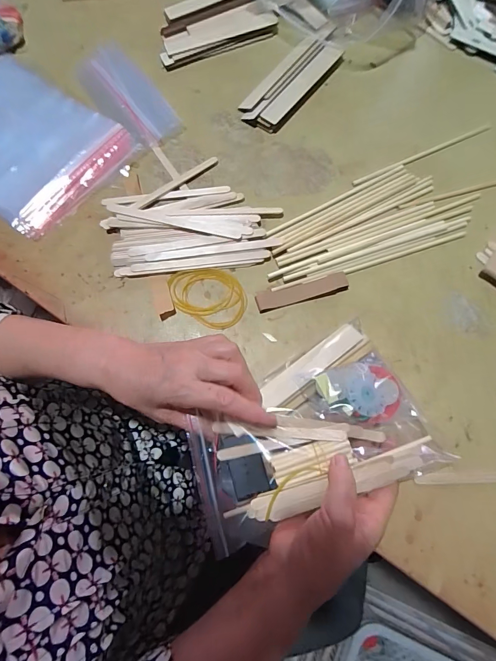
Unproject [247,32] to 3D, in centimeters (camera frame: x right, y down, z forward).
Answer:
(-0.3, -42.2, 51.2)

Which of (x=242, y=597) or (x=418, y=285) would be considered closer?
(x=242, y=597)

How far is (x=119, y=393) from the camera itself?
0.326 meters

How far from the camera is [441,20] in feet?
1.699

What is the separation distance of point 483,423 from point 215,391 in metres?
0.271

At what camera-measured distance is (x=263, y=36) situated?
51.4 cm

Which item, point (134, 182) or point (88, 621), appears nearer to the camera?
point (88, 621)

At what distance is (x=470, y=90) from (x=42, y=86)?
57.8 cm

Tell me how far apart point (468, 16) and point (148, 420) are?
727 mm

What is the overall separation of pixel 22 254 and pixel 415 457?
0.469 meters

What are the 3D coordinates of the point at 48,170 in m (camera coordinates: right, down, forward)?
(-0.250, -0.198, 0.437)

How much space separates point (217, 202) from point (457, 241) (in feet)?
0.930

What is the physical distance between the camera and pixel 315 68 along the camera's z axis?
484 mm

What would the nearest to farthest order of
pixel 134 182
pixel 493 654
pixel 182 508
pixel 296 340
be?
pixel 296 340
pixel 134 182
pixel 182 508
pixel 493 654

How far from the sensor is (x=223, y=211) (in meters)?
0.425

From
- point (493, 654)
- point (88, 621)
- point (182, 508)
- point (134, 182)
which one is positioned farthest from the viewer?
point (493, 654)

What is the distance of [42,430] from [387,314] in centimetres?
37.1

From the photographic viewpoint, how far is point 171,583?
1.547ft

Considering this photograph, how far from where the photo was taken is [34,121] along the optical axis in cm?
46.0

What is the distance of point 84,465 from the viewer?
0.355 meters

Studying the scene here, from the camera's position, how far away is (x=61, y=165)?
1.434ft

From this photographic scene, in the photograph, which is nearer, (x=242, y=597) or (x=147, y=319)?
(x=242, y=597)

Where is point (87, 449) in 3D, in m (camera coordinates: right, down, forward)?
(-0.173, 0.129, 0.378)
